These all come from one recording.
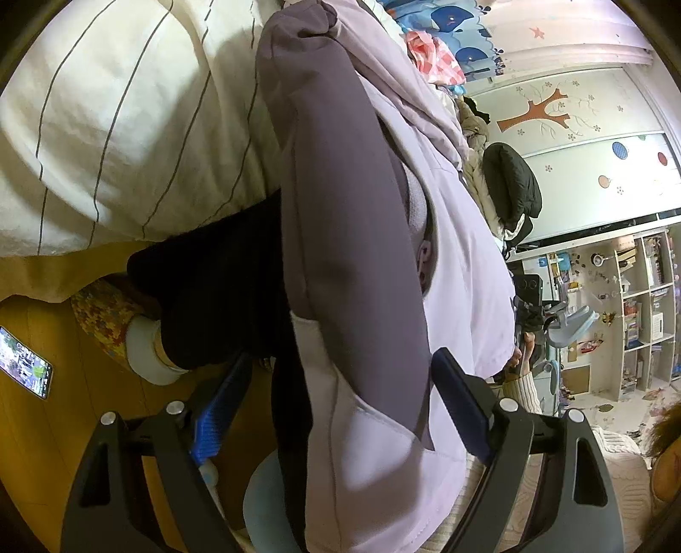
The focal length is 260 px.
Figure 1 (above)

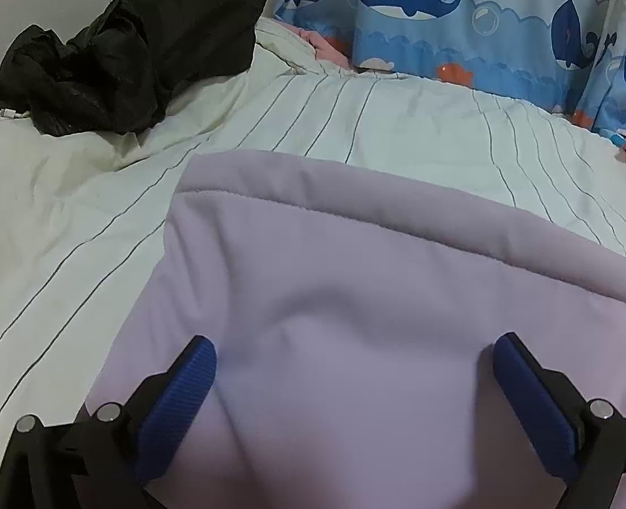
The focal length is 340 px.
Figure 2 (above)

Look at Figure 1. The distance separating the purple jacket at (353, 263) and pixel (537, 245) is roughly 73.4 inches.
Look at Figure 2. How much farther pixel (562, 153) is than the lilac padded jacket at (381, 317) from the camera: 16.1 inches.
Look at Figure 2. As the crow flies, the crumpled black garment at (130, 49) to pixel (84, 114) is 4.1 inches.
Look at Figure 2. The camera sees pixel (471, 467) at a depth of 3.7 inches.
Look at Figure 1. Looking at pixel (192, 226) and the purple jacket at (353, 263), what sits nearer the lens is the purple jacket at (353, 263).
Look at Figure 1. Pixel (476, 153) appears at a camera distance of 30.7 inches.
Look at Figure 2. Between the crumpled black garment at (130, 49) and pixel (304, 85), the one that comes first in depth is the crumpled black garment at (130, 49).
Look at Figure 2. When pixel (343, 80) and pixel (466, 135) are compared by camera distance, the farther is pixel (343, 80).
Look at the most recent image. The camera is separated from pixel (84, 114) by 13.4 inches.
